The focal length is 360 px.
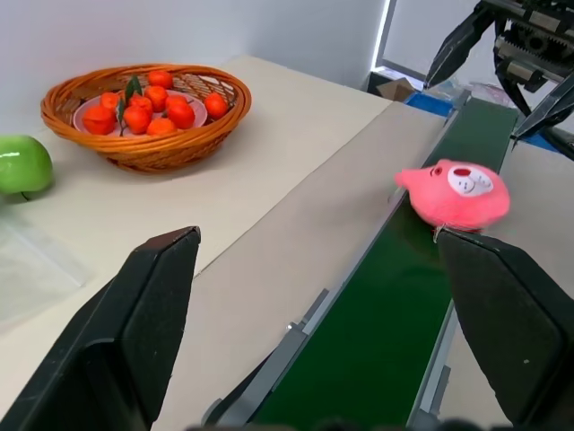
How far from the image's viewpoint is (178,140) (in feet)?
1.30

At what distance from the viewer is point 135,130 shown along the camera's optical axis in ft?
1.52

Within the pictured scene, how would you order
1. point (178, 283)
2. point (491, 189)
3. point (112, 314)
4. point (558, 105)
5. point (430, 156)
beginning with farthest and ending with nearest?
point (430, 156), point (491, 189), point (558, 105), point (178, 283), point (112, 314)

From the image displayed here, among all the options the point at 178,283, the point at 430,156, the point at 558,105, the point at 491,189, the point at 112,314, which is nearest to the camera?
the point at 112,314

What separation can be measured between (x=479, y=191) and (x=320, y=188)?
0.638 ft

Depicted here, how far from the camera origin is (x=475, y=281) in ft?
0.27

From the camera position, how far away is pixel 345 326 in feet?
0.80

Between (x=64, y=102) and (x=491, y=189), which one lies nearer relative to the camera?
(x=491, y=189)

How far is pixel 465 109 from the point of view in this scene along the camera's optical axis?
554mm

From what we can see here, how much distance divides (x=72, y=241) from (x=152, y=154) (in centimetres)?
12.6

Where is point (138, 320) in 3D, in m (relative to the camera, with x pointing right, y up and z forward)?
(-0.026, -0.018, 0.063)

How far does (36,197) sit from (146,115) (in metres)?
0.17

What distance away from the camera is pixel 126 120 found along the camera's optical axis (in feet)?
1.52

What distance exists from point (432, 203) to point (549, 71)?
0.15 metres

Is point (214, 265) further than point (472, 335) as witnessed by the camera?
Yes

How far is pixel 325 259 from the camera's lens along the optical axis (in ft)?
1.22

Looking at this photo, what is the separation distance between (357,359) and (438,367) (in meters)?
0.05

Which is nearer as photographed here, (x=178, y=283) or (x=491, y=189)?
(x=178, y=283)

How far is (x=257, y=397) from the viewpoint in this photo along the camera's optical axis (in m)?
0.21

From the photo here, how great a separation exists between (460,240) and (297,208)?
1.117 feet

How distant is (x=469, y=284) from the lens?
8.7cm

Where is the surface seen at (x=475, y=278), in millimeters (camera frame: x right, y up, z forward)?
(45, -15, 84)

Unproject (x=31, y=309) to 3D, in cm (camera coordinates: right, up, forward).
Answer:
(-22.0, -8.0, 30.4)
